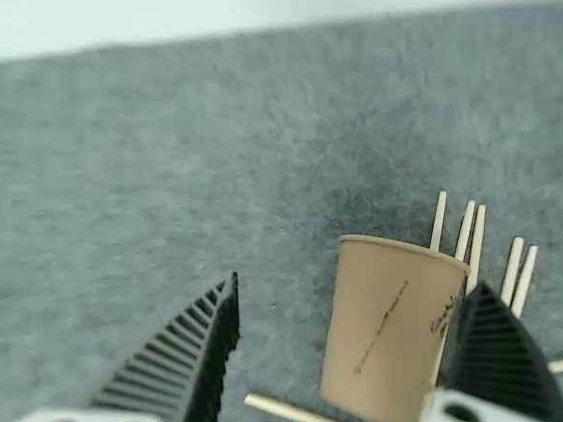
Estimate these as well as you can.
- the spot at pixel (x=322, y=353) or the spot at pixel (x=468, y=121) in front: the spot at pixel (x=322, y=353)
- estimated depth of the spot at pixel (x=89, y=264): 11.0 in
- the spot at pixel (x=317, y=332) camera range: 10.4 in
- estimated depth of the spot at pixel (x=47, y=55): 13.4 in
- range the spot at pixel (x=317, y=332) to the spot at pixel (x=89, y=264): 6.1 in
